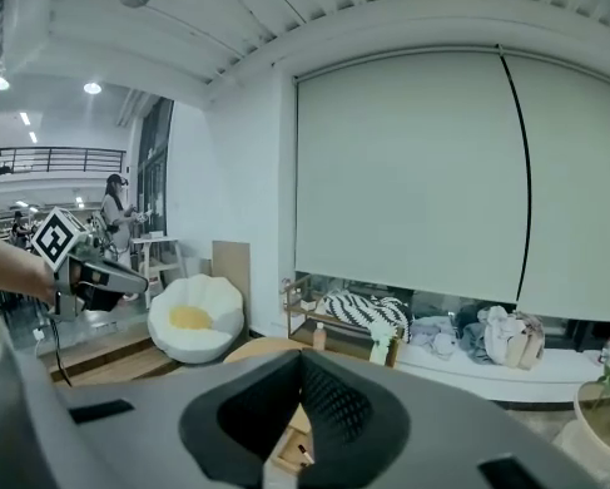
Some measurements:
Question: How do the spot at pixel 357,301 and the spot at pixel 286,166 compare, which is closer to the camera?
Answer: The spot at pixel 357,301.

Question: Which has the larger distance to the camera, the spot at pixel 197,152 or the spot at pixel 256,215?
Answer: The spot at pixel 197,152.

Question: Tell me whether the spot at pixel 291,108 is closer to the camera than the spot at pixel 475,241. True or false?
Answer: False.

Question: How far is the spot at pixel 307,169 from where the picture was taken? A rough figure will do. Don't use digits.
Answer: One hundred fifty-seven centimetres.

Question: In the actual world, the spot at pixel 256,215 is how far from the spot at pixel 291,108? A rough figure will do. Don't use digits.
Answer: One hundred one centimetres.

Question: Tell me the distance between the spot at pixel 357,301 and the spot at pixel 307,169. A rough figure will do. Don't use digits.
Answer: One hundred thirteen centimetres.

